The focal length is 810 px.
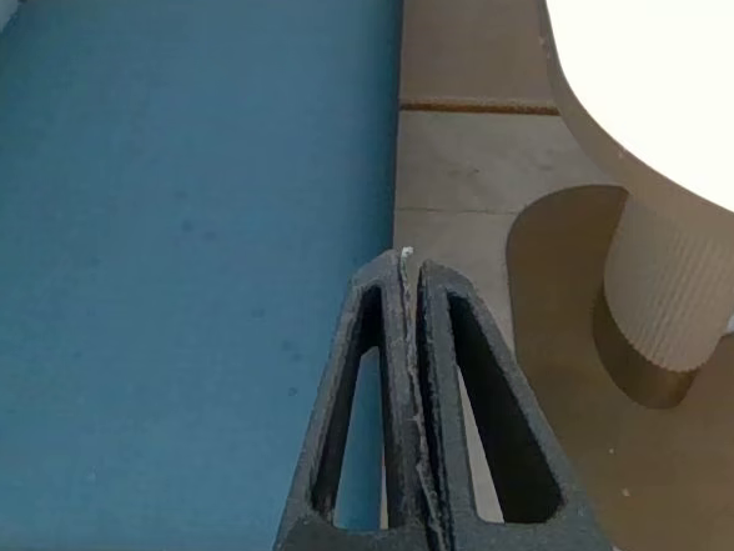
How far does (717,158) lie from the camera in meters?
0.398

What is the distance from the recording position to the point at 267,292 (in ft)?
2.397

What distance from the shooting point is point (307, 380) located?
0.664 metres

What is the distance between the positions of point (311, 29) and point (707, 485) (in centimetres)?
79.1

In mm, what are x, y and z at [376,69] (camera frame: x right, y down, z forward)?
(11, -251, 1009)

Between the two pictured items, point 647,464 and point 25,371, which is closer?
point 25,371

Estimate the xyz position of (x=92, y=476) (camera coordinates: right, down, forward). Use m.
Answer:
(-0.206, 0.151, 0.597)

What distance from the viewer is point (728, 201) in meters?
0.375

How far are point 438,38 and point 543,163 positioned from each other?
33.8 centimetres

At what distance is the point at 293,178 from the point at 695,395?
0.704 metres

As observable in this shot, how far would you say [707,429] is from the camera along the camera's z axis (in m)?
1.148

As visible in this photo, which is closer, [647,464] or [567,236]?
[647,464]

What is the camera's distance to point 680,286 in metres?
1.042

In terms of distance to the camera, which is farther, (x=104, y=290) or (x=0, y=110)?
(x=0, y=110)

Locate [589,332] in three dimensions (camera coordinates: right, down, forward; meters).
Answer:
(0.342, 0.089, 1.265)

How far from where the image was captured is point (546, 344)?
49.19 inches

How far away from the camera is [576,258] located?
1376 millimetres

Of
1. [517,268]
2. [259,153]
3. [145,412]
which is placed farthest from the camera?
[517,268]

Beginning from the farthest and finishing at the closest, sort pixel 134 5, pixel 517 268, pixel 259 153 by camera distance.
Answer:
pixel 517 268, pixel 134 5, pixel 259 153

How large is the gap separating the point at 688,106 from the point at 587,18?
0.309 feet

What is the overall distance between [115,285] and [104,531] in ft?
0.811

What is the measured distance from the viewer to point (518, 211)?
1.509m

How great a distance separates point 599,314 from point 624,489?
28.0 centimetres
